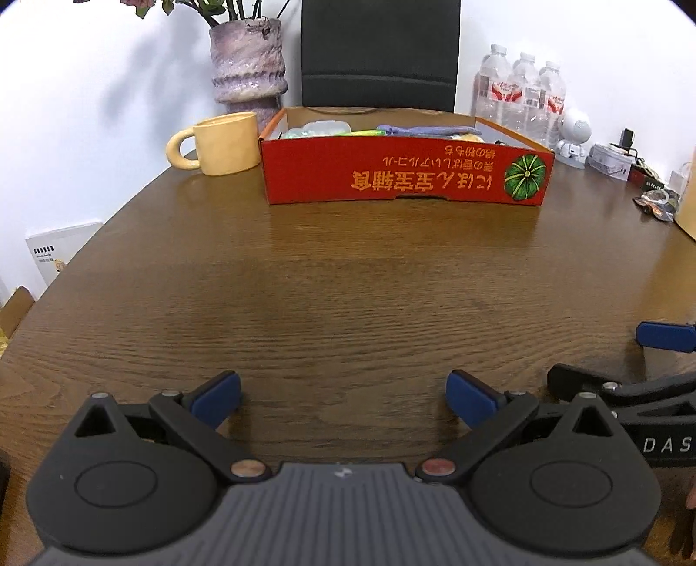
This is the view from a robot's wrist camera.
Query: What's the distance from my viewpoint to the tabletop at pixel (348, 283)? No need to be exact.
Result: 22cm
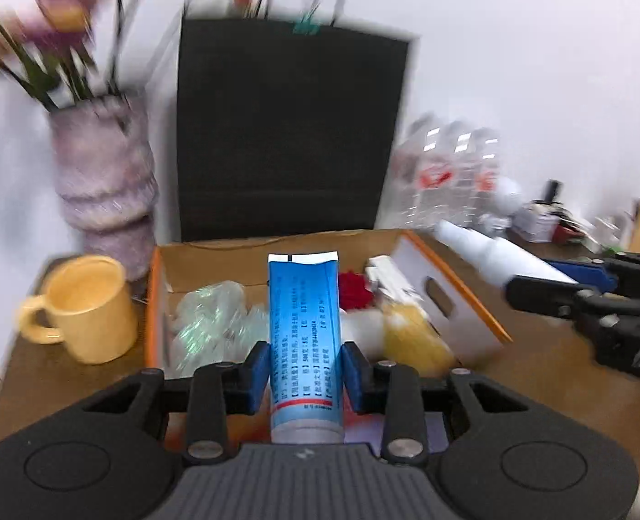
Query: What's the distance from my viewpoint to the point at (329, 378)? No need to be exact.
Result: 13cm
